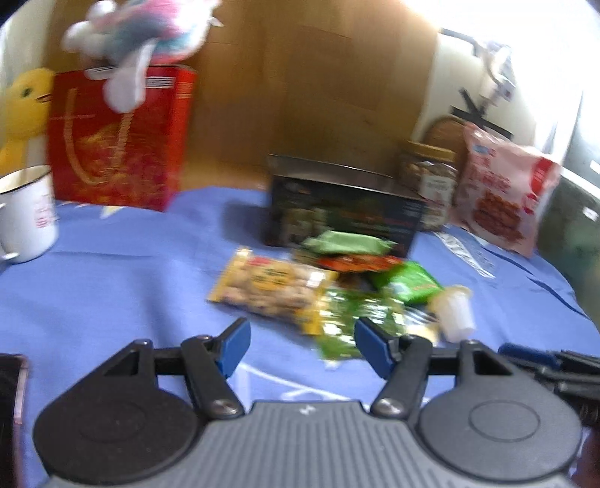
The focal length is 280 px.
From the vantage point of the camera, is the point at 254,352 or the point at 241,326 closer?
the point at 241,326

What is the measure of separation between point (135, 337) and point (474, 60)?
0.73 metres

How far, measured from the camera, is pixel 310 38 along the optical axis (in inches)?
13.84

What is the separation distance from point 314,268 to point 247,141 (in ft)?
1.01

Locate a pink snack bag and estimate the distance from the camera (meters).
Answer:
(503,192), 0.451 meters

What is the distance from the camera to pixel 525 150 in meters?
0.42

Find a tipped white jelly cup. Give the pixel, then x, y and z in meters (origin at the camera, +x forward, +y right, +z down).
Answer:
[454, 312], at (0.239, 0.141, 0.051)

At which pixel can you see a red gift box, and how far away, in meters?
(120,139), 0.276 meters

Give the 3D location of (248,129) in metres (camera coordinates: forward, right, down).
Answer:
(0.431, -0.100, -0.219)

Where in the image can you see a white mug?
[26, 214]

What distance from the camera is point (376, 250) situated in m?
0.29

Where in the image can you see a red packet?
[356,263]

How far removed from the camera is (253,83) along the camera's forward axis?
1.266ft

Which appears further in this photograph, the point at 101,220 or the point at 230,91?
the point at 230,91

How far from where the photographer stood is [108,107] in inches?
9.70

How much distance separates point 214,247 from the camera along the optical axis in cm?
28.5

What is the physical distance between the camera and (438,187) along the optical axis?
44.5cm

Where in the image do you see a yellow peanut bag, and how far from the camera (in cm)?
(270, 289), 22.5 cm

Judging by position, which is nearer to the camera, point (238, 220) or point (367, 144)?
point (238, 220)

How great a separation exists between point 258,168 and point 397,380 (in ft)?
1.51

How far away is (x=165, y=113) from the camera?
279 millimetres

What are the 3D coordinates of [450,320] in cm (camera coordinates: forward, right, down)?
(23.8, 13.7, 5.9)

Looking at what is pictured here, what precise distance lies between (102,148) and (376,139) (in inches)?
18.12
